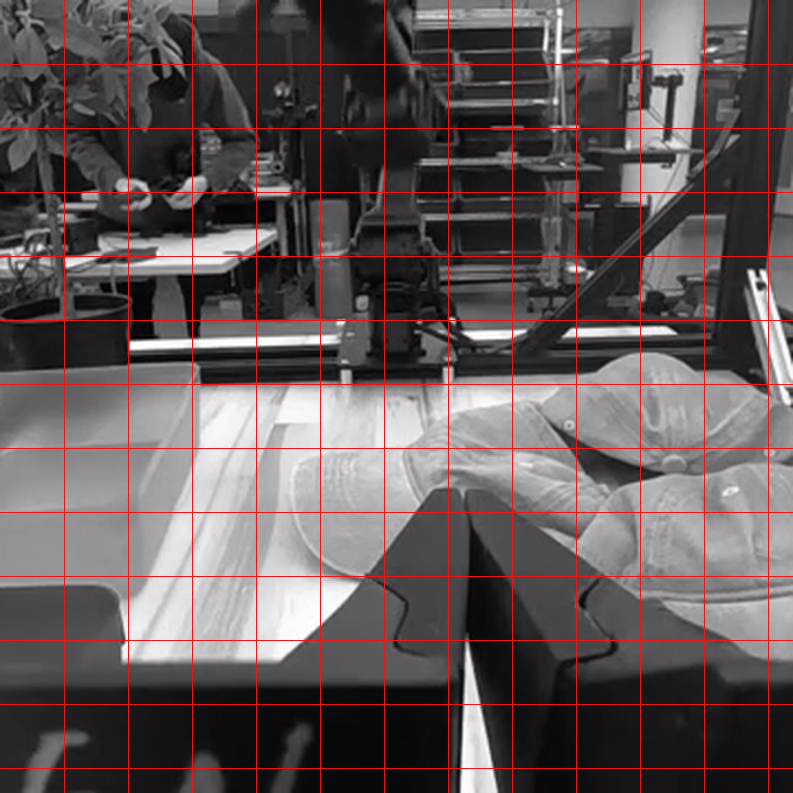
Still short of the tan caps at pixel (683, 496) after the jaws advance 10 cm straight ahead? yes
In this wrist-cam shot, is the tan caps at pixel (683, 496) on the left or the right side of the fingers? right
